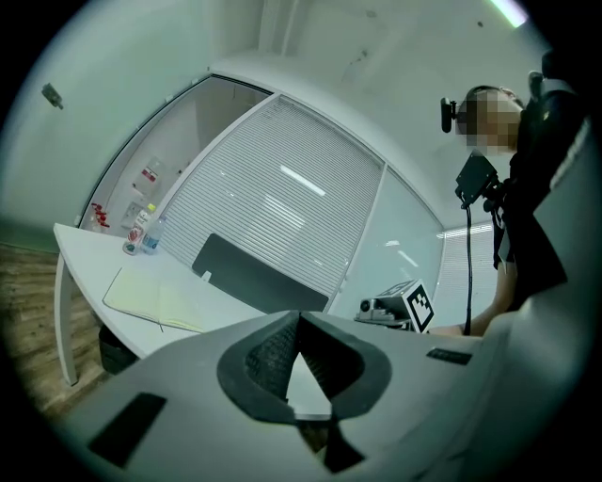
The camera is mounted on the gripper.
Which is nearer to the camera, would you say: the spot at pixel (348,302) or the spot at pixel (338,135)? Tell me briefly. Going with the spot at pixel (348,302).
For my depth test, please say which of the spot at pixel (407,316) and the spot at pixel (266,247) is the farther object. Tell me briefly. Probably the spot at pixel (266,247).
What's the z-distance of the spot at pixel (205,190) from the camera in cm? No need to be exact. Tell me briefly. 78 cm, roughly.
